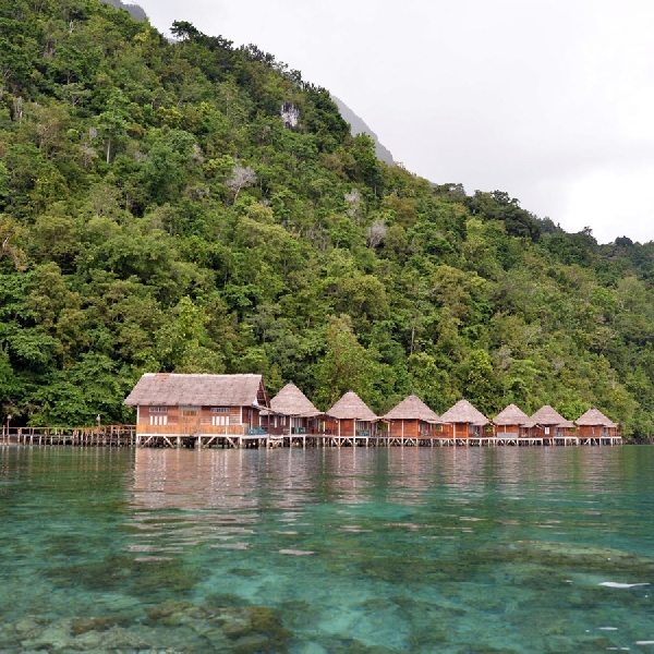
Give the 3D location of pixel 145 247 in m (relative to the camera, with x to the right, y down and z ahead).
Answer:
(-11.31, -4.93, 43.97)

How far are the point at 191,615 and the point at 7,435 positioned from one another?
3392 cm

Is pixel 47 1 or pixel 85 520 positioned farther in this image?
pixel 47 1

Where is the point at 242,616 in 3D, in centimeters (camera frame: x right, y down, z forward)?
(-74, 254, 619)

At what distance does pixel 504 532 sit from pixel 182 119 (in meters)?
61.7

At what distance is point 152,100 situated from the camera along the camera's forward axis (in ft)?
216

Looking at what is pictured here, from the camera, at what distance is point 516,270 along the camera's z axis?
7438 centimetres

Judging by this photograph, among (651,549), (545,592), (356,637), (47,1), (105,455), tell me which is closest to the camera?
(356,637)

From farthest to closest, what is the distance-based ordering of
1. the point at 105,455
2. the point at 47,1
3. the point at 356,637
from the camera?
the point at 47,1 → the point at 105,455 → the point at 356,637

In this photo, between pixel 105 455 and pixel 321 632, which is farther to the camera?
pixel 105 455

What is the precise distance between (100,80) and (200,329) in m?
30.6

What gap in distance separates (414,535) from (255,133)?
6841 centimetres

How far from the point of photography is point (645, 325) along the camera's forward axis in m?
77.8

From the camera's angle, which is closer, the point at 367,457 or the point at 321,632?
the point at 321,632

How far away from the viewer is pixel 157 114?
64.4m

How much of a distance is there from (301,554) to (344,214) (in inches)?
2480

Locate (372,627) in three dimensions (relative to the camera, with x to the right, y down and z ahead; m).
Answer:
(0.38, 2.54, 5.96)

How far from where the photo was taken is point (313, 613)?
633 centimetres

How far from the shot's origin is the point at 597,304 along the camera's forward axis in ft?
253

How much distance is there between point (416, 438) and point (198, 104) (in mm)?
42436

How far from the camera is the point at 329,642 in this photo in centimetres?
559

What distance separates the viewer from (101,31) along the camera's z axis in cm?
6706

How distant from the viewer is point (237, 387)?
35.8m
